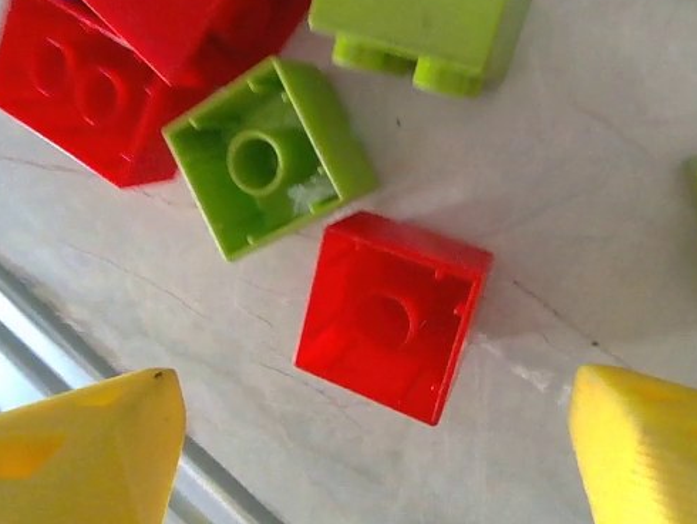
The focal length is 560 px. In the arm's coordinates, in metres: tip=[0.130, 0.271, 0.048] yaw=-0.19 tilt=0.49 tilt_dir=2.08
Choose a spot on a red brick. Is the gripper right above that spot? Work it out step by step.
Red brick: pixel (391, 316)
Spot straight below the gripper: (405, 353)
Gap right in the picture ≈ -0.004 m
Gap up in the picture ≈ 0.006 m
Picture right, in the arm's axes = (cos(yaw), sin(yaw)) = (cos(-0.19), sin(-0.19)) = (0.982, -0.189)
Picture up, in the arm's axes = (-sin(yaw), cos(yaw)) = (0.189, 0.982)
Move = gap right * picture right + gap up * picture up = -0.004 * (0.982, -0.189) + 0.006 * (0.189, 0.982) = (-0.003, 0.007) m
Goal = tip + move = (0.130, 0.271) + (-0.003, 0.007) = (0.127, 0.278) m
Length of the move = sqrt((-0.003)^2 + 0.007^2) = 0.008 m
Lined up (within 0.02 m)? 0.008 < 0.02, so yes
